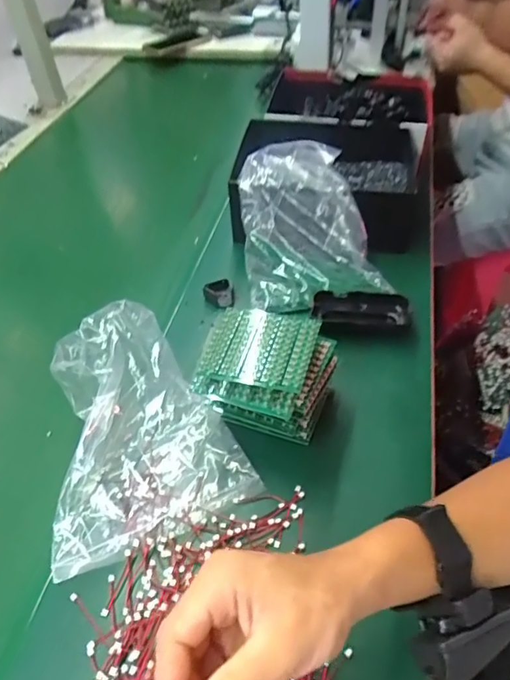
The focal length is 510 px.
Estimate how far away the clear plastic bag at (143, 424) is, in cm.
45.2
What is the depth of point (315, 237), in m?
0.553
